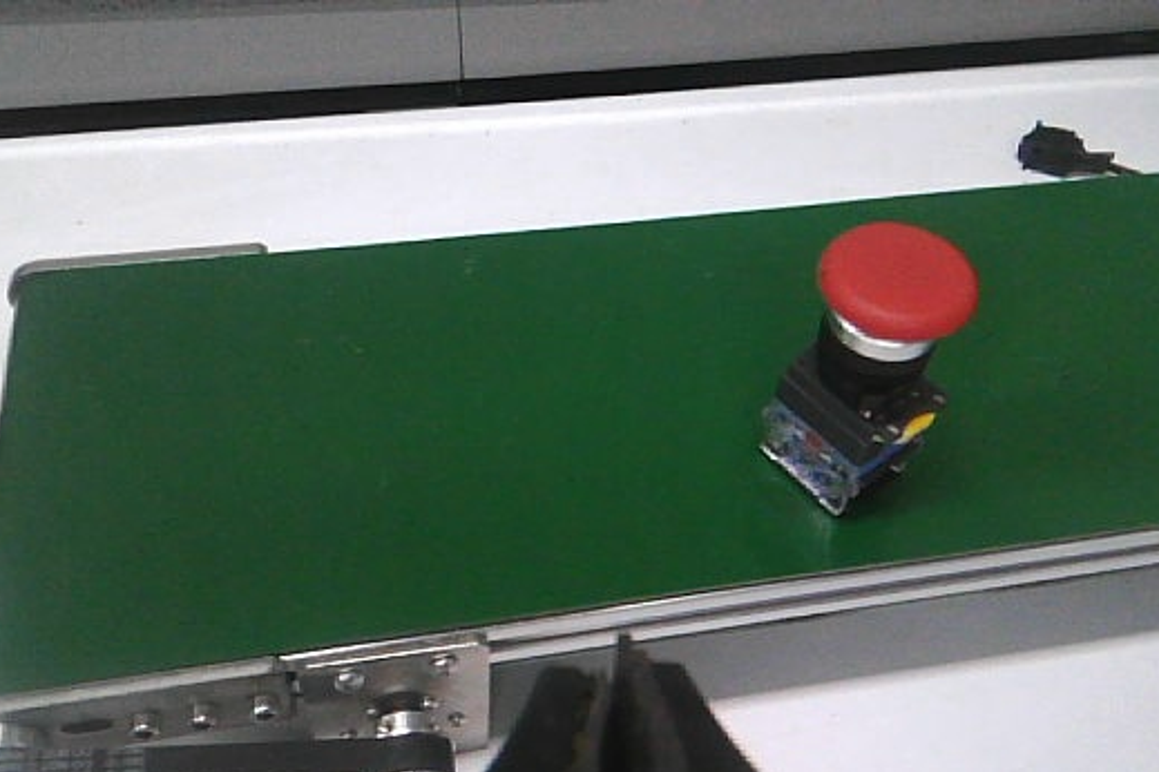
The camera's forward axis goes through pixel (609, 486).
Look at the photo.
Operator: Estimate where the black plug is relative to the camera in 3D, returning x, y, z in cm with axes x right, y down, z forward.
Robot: (20.6, -15.7, 51.6)
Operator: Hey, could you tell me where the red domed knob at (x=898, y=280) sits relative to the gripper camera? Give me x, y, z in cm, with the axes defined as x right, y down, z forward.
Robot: (7.0, -5.0, 26.6)
